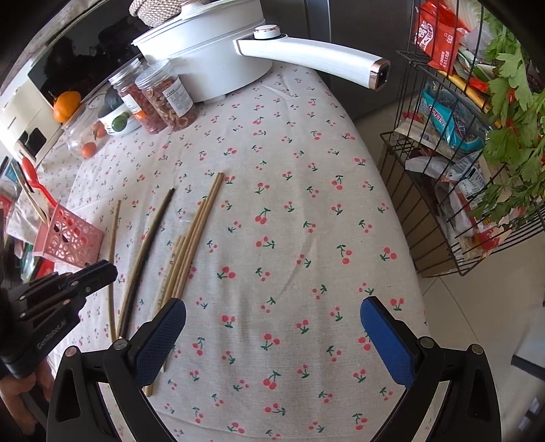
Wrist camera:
what depth is the spot at pixel (333, 316) at
Report lengths in inches. Roughly is fine. Format: JSON
=> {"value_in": 6}
Okay, the spot at pixel (288, 175) versus the spot at pixel (227, 371): which one's closer to the camera? Format: JSON
=> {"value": "spot at pixel (227, 371)"}
Depth to the spot at pixel (201, 394), please. Report lengths in inches. Roughly is fine. Format: JSON
=> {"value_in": 6}
